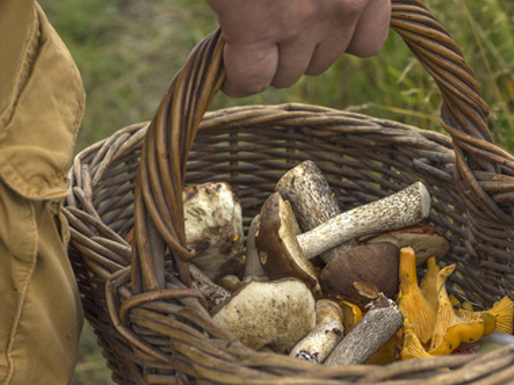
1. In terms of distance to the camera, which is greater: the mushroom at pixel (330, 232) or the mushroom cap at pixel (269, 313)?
The mushroom.
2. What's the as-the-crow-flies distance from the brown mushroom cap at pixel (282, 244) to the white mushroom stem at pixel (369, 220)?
82 millimeters.
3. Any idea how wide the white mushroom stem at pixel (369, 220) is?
20 millimeters.
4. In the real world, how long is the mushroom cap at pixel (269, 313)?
62 millimeters.
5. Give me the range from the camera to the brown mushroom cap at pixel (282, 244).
692 millimeters.
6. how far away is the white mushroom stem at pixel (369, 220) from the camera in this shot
746 millimeters.
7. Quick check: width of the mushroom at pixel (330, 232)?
74 millimeters.
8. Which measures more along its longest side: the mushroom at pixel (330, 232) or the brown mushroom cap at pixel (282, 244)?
The mushroom.
